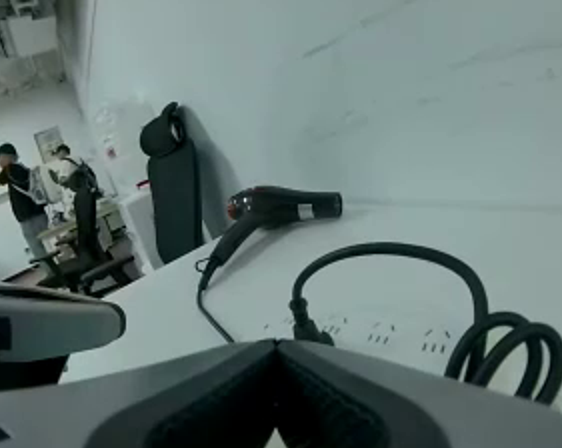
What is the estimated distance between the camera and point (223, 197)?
3.704 feet

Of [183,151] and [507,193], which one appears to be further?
[183,151]

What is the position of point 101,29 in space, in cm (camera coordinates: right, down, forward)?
(-127.6, -134.6, 169.3)

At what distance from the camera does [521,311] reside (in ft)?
0.71

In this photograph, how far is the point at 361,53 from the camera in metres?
0.44

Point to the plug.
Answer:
[303,331]

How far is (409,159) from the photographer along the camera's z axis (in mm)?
469

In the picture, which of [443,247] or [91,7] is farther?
[91,7]

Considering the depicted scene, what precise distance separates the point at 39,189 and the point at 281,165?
105.96 inches

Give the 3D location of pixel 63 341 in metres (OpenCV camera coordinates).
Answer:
(-0.131, 0.073, 0.156)

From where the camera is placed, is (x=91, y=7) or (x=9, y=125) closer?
(x=91, y=7)

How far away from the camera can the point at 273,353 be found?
10.5 centimetres

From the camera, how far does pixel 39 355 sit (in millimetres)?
145

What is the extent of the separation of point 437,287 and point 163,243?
120.6 cm

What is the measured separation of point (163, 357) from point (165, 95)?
1.17 meters

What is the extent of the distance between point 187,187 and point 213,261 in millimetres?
608

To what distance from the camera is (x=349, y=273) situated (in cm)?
37.4

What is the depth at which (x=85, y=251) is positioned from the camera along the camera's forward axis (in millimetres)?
2181
